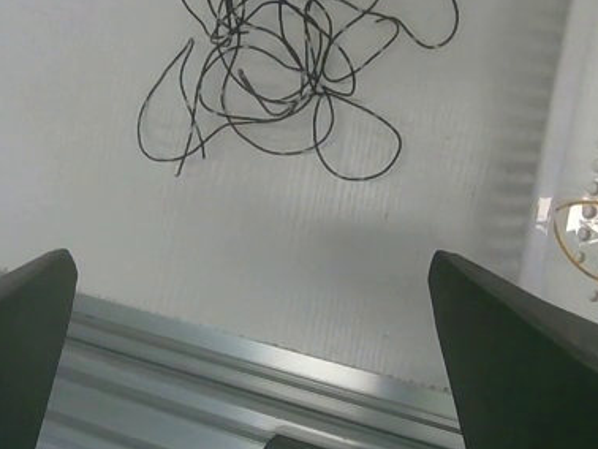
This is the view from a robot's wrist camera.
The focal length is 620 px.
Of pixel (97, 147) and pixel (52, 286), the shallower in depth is pixel (52, 286).
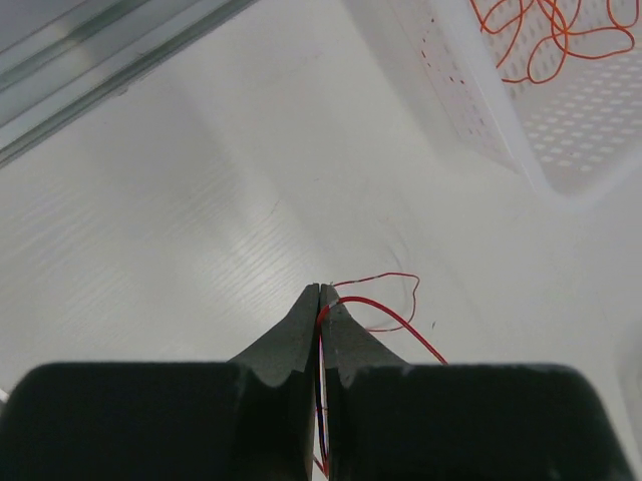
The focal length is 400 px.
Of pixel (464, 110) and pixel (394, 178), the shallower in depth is pixel (464, 110).
